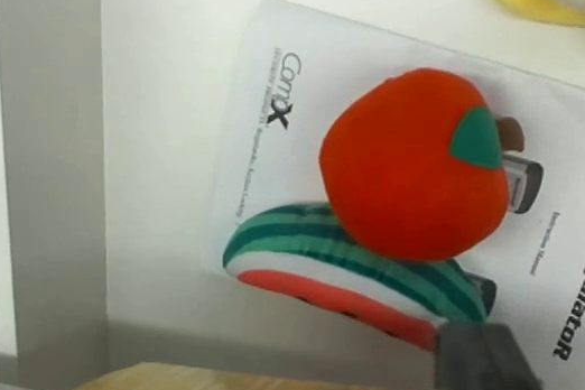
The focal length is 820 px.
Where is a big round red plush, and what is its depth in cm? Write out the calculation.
Location: (412, 175)
Opposite edges: (392, 79), (436, 260)
Span in the image = √((436 - 392)² + (260 - 79)²) = 186 px
True span ≈ 7.8 cm
Depth = focal length × true span / span in the image = 820 × 7.8 / 186 = 34.4 cm
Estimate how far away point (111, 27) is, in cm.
42.5
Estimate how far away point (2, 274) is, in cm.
37.8
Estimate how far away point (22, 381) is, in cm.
39.8
